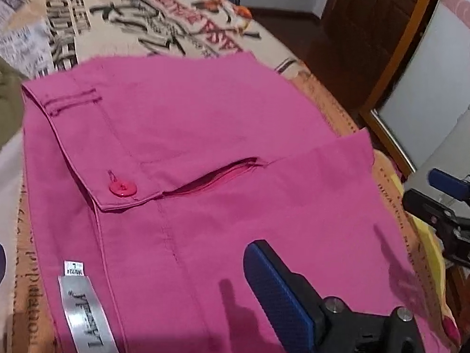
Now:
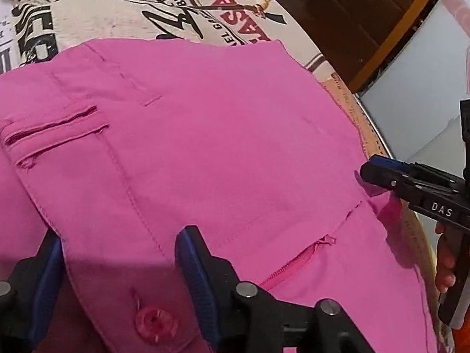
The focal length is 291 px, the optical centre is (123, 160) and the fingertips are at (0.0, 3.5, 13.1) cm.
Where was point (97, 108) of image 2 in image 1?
[96, 90]
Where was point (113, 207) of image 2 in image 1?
[100, 133]
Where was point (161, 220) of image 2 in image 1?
[132, 141]
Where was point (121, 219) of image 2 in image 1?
[105, 139]
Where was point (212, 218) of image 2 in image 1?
[164, 144]
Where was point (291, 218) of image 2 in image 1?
[221, 149]
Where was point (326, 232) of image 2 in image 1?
[257, 156]
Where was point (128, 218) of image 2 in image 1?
[109, 138]
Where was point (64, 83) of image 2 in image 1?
[78, 79]
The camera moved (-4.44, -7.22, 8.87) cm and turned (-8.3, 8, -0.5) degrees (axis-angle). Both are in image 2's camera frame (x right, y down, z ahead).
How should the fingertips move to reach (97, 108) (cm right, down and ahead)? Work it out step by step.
In image 1: (96, 90)
Lens distortion: small
Corrected for the turn = (96, 90) rotated by (8.3, -8, 0.5) degrees = (53, 41)
Disparity in y = 41 - 108 = -67 px
Pixels from centre = 41 - 160 = -119 px
Depth = (focal length × move down - pixels from centre × move ahead) / disparity = (291 × (-7.22) - (-119) × 8.87) / (-67) = (-2101.02 - (-1055.53)) / (-67) = -1045.49 / (-67) = 15.6 cm
Right of the camera = (x - centre x) × depth / focal length = (97 - 123) × 15.6 / 291 = -1.4 cm
Down from the camera = (y - centre y) × depth / focal length = (108 - 160) × 15.6 / 291 = -2.8 cm
From the fingertips = (right, down, depth) - fingertips = (-1.4, -2.8, 15.6) - (0.0, 3.5, 13.1) = (-1.4, -6.3, 2.5) cm
Is that point where the fingertips would close? no
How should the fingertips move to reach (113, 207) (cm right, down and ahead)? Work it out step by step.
In image 1: (100, 133)
Lens distortion: small
Corrected for the turn = (100, 133) rotated by (8.3, -8, 0.5) degrees = (58, 88)
Disparity in y = 88 - 207 = -119 px
Pixels from centre = 88 - 160 = -72 px
Depth = (focal length × move down - pixels from centre × move ahead) / disparity = (291 × (-7.22) - (-72) × 8.87) / (-119) = (-2101.02 - (-638.64)) / (-119) = -1462.38 / (-119) = 12.3 cm
Right of the camera = (x - centre x) × depth / focal length = (113 - 123) × 12.3 / 291 = -0.4 cm
Down from the camera = (y - centre y) × depth / focal length = (207 - 160) × 12.3 / 291 = 2.0 cm
From the fingertips = (right, down, depth) - fingertips = (-0.4, 2.0, 12.3) - (0.0, 3.5, 13.1) = (-0.4, -1.5, -0.8) cm
Is that point where the fingertips would close? maybe
